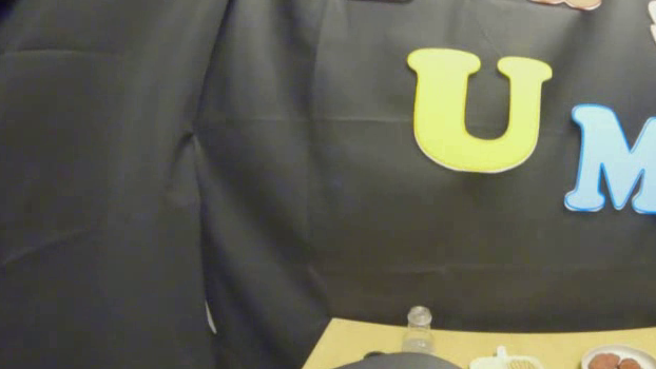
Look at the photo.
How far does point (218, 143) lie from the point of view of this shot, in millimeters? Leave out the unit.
852
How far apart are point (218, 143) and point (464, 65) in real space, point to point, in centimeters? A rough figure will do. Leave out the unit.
64
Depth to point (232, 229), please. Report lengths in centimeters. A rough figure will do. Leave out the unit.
87
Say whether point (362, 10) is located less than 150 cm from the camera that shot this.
yep
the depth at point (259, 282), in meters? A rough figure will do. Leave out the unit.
0.88
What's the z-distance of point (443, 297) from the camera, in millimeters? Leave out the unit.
768
